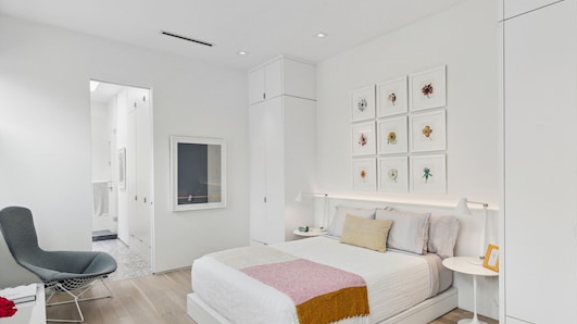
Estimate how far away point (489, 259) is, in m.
2.889
